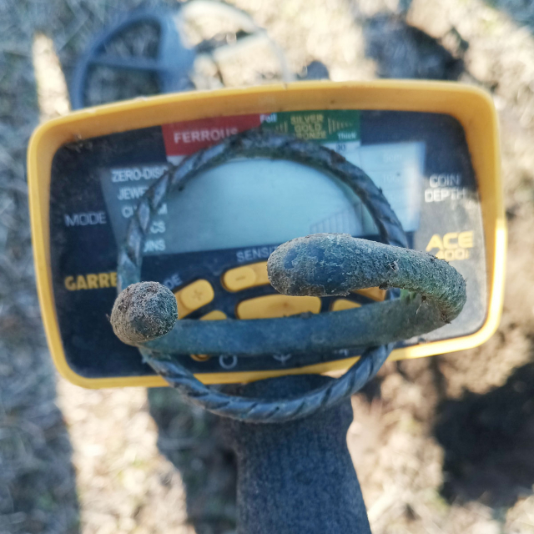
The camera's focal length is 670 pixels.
The camera depth at the metal detector control box at x=259, y=212 is 8 inches.
In this photo, of the yellow button at x=277, y=306 and pixel x=146, y=43, the more distant one is pixel x=146, y=43.
From where the picture was taken, the lcd display screen at x=266, y=199 is about 8 inches away.
Of pixel x=380, y=98 and pixel x=2, y=319, the shallower in depth is pixel x=380, y=98.
Pixel x=81, y=253 lies at roughly 8 inches from the camera.
